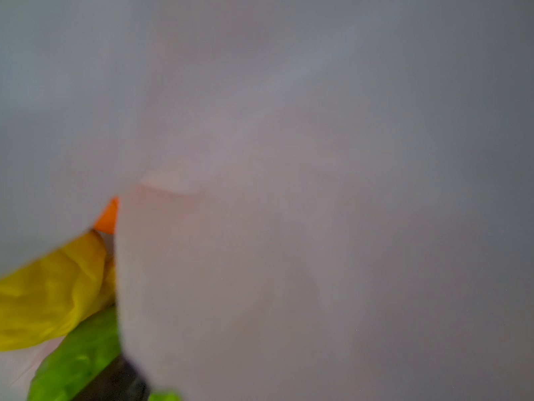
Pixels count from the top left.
- If the photo were flipped upside down, which of the yellow fruit at (29, 305) or the orange fruit at (108, 216) would end up nearer the top edge?
- The yellow fruit
- Measuring sideways from the orange fruit at (108, 216), which edge of the frame, left or right, could a ruler reach in the shortest distance?
- Left
- If air were blown at the yellow fruit at (29, 305) from the photo's middle outward, which way would the yellow fruit at (29, 305) be pushed, left or right?
- Left
